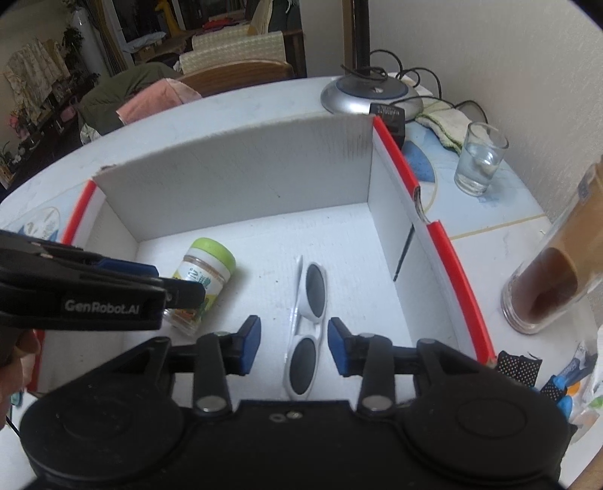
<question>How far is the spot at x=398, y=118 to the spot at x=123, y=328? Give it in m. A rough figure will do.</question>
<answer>0.38 metres</answer>
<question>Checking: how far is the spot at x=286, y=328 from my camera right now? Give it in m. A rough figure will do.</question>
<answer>0.23 metres</answer>
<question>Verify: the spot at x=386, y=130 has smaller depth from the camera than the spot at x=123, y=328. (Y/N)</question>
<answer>N</answer>
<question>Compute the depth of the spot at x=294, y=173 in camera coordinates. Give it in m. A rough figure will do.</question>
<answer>0.26 metres</answer>
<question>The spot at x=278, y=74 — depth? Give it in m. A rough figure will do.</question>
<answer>0.58 metres</answer>
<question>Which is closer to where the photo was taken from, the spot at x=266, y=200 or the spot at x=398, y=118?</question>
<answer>the spot at x=266, y=200</answer>
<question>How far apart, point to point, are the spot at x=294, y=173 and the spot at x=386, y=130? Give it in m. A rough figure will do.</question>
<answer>0.10 metres</answer>
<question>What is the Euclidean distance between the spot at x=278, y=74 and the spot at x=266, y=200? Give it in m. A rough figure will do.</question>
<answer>0.49 metres</answer>
